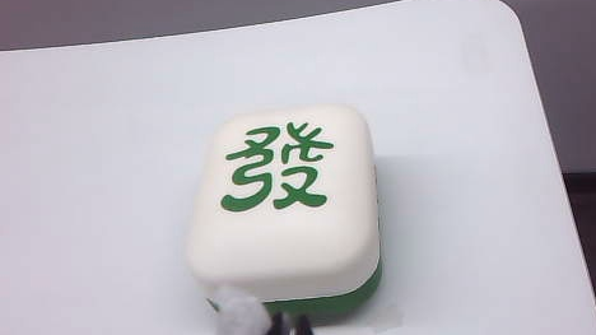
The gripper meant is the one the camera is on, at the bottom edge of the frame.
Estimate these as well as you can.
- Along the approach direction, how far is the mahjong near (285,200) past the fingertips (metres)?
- 0.13 metres
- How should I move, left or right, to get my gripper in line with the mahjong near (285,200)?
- left
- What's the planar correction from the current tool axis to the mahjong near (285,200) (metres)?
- 0.02 metres left, then 0.09 metres down
